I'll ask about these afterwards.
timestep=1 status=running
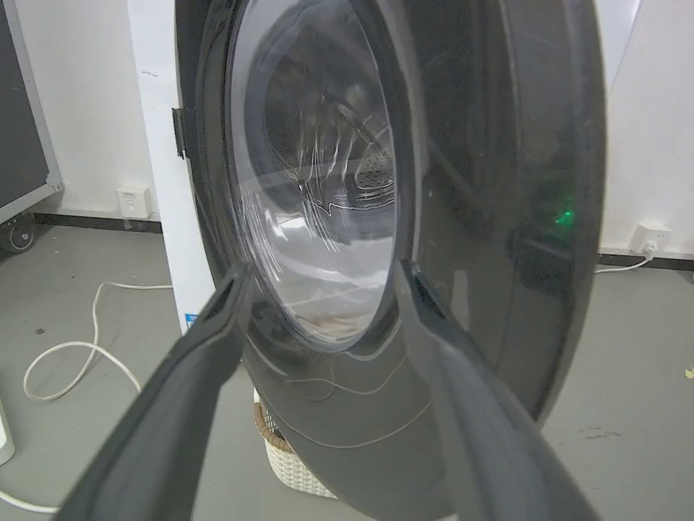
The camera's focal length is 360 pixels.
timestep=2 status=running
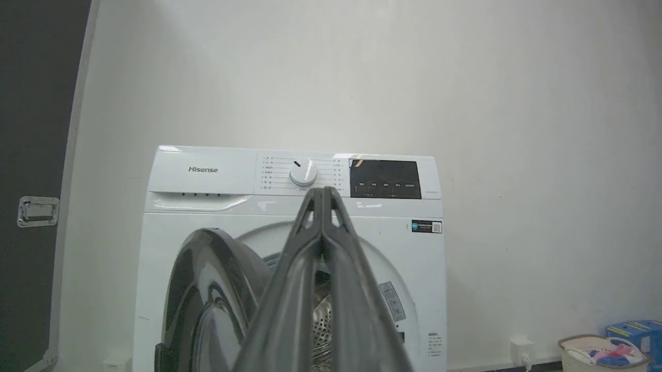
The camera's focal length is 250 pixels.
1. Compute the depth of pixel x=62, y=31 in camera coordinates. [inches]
The depth is 33.4 in.
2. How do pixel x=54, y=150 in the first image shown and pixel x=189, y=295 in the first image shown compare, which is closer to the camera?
The nearer one is pixel x=189, y=295 in the first image shown.
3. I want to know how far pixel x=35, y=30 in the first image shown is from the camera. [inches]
34.1 in from the camera.
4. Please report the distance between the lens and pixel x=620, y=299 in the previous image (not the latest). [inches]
41.4 in or so.
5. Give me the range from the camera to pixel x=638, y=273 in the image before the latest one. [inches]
About 46.9 in from the camera.
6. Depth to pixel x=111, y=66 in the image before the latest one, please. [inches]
The depth is 36.3 in.
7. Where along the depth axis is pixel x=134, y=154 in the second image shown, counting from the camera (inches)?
It's about 38.8 in away.
